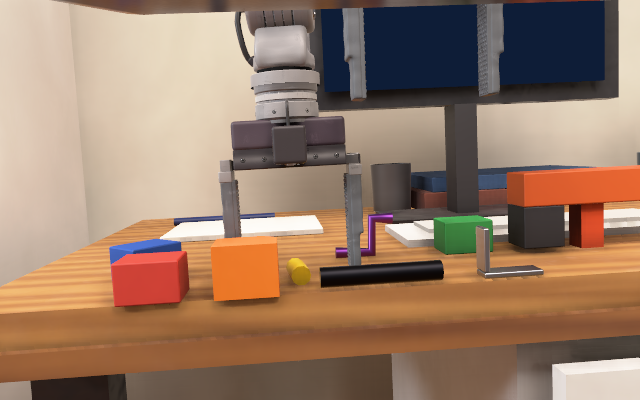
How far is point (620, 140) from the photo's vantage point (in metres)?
1.533

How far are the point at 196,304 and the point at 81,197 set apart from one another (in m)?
0.884

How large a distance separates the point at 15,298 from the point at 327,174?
1.009 meters

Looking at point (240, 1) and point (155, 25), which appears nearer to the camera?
point (240, 1)

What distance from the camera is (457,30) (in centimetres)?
93.3

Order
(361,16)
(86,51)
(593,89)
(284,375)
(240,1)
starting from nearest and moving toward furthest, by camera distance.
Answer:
(240,1), (361,16), (593,89), (86,51), (284,375)

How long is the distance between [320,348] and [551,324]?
22.2cm

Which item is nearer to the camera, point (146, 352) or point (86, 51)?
point (146, 352)

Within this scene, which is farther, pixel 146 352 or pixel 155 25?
pixel 155 25

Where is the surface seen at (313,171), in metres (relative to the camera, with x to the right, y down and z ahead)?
(-0.018, -0.078, 1.477)

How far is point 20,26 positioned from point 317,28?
21.90 inches

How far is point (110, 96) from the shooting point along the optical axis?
1422 mm

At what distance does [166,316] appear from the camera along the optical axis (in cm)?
49.8

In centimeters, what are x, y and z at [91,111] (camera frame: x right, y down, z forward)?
(-60.3, -23.3, 142.2)

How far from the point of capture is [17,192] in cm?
95.5

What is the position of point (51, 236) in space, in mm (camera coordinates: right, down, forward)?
(-540, 73, 1085)

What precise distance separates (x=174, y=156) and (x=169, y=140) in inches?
1.75

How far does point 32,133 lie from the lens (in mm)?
1026

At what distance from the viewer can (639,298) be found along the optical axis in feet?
1.739

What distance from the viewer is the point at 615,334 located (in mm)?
521

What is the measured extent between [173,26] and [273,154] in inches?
41.64

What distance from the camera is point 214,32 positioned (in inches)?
56.21

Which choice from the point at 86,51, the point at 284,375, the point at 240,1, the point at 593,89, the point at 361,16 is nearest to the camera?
the point at 240,1
